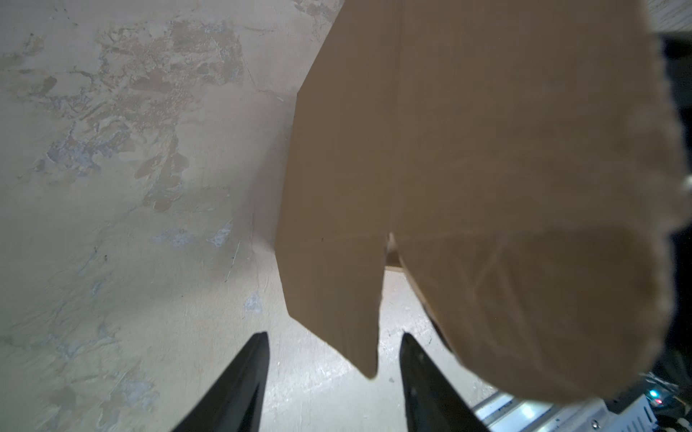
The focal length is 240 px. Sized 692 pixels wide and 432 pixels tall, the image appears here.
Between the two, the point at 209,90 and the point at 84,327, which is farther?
the point at 209,90

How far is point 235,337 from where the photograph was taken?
9.04 inches

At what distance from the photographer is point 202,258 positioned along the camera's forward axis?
0.778 feet

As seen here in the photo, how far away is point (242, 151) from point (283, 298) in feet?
0.504

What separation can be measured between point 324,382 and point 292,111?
0.276 metres

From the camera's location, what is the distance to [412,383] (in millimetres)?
80

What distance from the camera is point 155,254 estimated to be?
229 millimetres

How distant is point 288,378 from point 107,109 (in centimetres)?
30.9

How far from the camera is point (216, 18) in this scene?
0.959ft

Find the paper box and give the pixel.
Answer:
(468, 149)

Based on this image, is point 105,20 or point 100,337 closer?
point 100,337

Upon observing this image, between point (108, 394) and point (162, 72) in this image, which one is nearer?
point (108, 394)

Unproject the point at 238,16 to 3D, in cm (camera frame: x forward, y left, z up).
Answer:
(29.9, 11.6, 22.2)

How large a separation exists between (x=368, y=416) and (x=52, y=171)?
374 millimetres

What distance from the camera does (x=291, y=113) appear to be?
0.288 meters

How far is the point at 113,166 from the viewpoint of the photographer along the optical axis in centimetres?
23.7

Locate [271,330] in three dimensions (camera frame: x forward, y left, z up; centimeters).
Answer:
(23.7, 6.0, -11.2)

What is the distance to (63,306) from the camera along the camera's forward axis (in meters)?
0.208
